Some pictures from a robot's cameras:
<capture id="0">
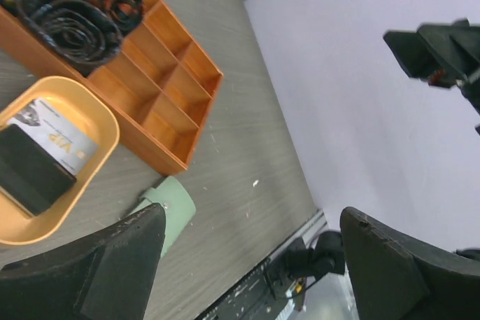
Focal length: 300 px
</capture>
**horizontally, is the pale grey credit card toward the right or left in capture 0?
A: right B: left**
B

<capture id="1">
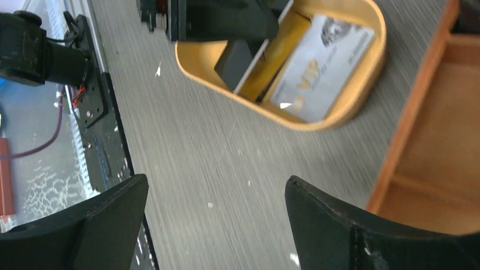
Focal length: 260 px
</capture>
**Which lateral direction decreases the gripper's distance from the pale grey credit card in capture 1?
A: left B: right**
B

